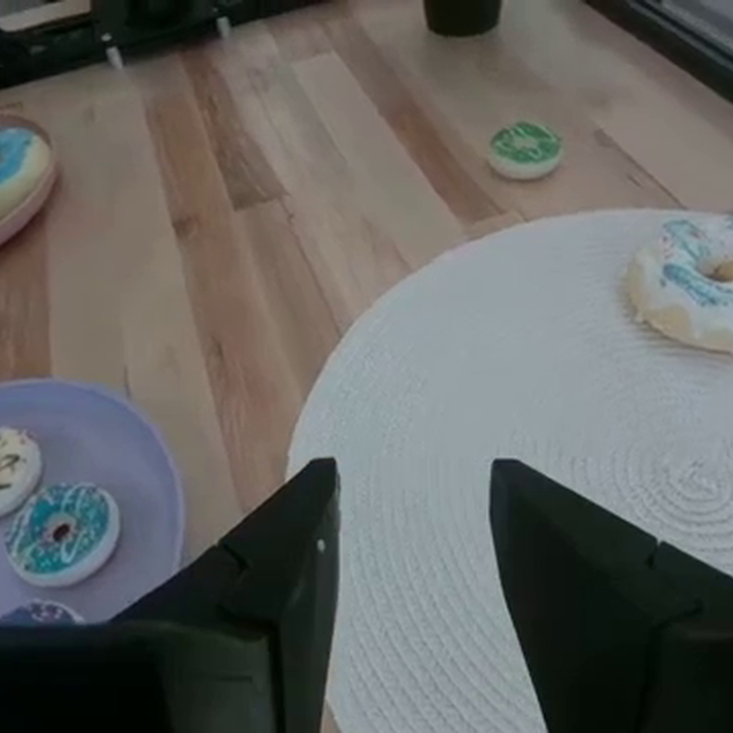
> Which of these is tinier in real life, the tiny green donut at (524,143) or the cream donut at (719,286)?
tiny green donut
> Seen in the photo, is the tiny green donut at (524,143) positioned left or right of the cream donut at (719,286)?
left
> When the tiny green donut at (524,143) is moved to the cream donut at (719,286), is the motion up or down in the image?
down
